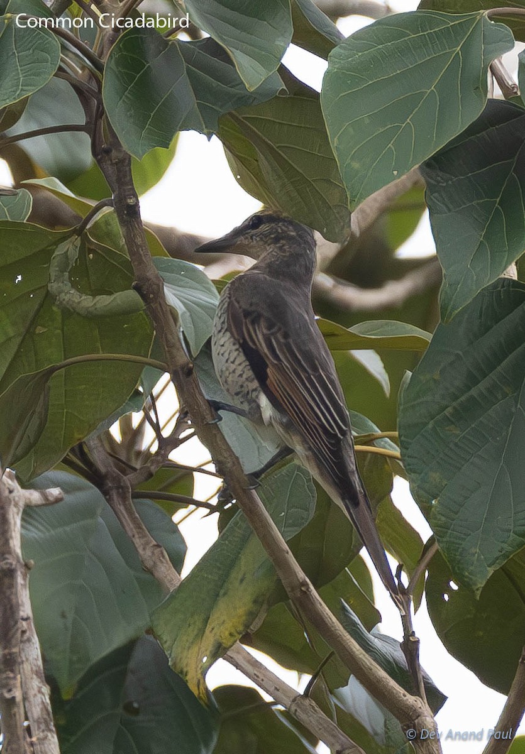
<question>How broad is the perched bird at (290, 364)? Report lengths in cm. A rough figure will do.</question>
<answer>I'd put it at 6cm.</answer>
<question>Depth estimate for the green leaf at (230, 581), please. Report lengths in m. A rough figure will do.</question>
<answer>The camera is 0.56m from the green leaf at (230, 581).</answer>
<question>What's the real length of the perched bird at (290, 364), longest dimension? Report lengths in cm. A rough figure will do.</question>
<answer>Probably 22cm.</answer>
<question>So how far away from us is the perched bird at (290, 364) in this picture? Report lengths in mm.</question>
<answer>The perched bird at (290, 364) sits about 660mm away.</answer>
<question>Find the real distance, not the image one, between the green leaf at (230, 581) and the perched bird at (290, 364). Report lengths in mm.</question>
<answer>Looks like 145mm.</answer>
